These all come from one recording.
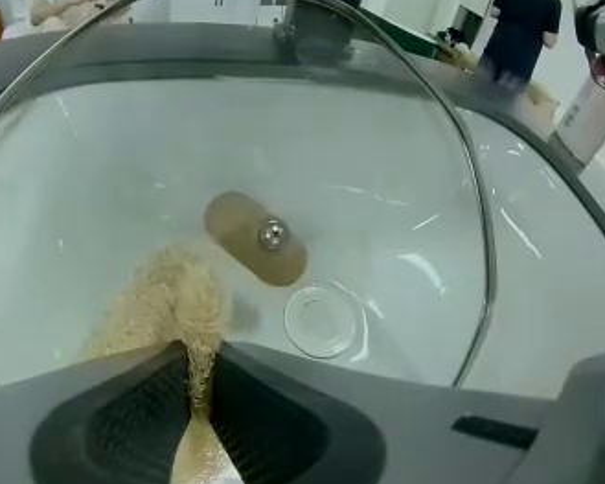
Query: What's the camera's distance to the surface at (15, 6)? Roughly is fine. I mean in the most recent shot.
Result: 33 inches.
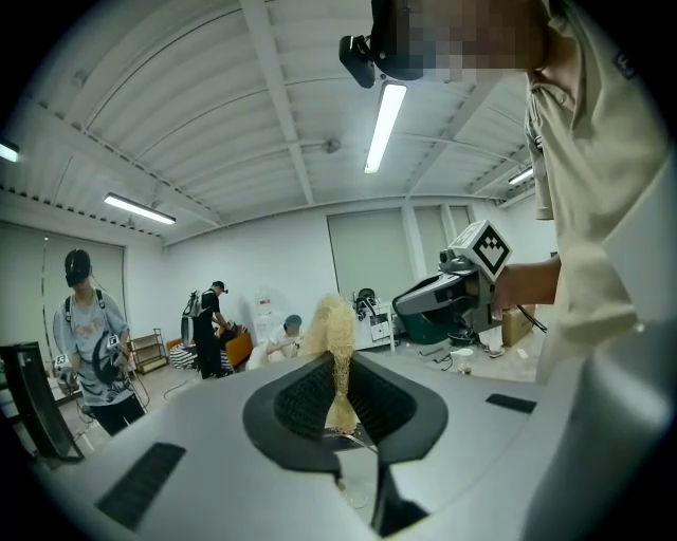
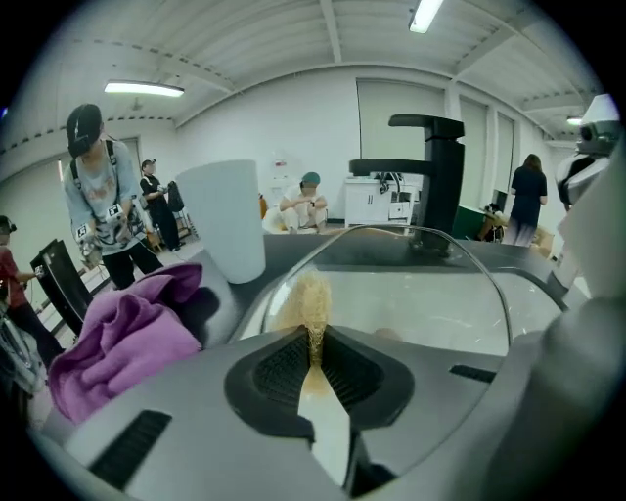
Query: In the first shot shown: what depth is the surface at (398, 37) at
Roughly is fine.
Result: 80 inches.
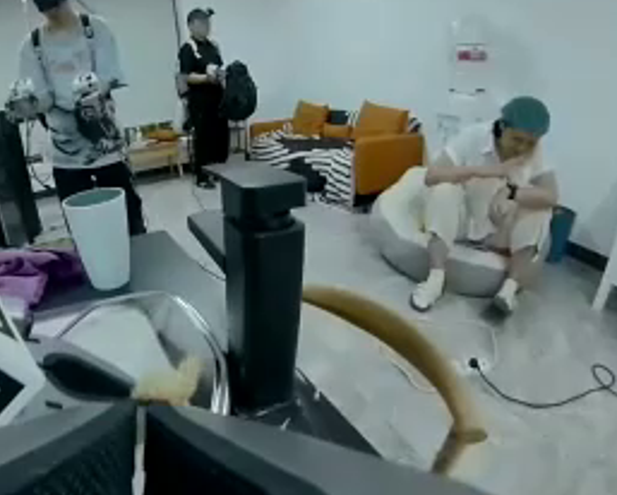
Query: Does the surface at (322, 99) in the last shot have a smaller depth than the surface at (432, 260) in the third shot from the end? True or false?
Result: False.
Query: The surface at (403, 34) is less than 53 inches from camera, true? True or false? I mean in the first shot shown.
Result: False.
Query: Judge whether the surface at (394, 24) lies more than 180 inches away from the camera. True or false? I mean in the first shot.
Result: False.
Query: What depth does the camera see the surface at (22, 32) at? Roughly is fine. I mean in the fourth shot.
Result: 103 inches.
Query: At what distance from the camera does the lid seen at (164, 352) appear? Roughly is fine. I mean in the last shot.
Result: 13 inches.
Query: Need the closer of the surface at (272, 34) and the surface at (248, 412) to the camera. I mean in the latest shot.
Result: The surface at (248, 412).
